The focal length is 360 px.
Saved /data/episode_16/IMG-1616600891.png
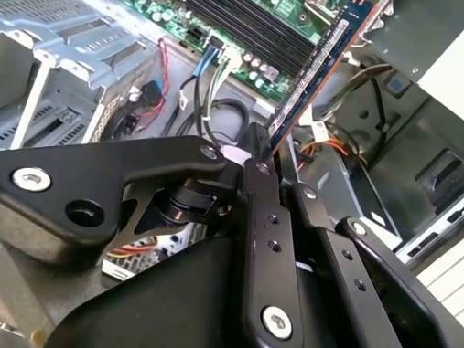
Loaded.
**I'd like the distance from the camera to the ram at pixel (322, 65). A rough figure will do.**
about 5 inches

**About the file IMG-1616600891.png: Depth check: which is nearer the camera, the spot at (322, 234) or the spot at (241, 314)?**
the spot at (241, 314)

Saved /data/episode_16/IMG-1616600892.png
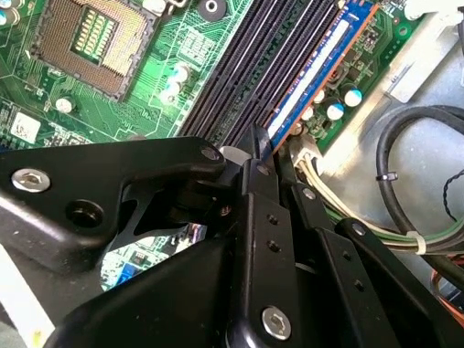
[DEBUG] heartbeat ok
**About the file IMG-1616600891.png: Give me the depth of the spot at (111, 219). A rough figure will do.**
about 3 inches

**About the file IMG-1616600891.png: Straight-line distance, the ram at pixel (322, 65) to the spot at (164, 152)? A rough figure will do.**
about 3 inches

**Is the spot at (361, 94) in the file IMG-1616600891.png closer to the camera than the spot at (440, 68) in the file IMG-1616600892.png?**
nope

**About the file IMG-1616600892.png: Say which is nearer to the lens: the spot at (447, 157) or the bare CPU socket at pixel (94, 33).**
the bare CPU socket at pixel (94, 33)

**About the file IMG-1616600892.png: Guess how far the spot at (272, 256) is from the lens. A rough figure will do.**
about 3 inches

